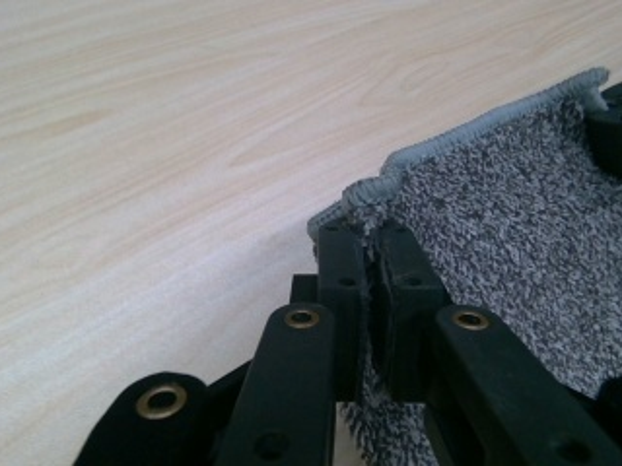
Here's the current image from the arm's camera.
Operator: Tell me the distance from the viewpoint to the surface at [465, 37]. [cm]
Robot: About 24.3cm from the camera.
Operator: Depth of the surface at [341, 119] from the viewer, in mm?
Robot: 206mm from the camera.
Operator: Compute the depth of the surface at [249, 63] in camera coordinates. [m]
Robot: It's roughly 0.220m from the lens.
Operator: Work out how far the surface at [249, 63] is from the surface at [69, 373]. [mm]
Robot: Looks like 163mm.
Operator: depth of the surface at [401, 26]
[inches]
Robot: The depth is 9.6in.
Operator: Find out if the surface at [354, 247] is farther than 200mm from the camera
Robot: No
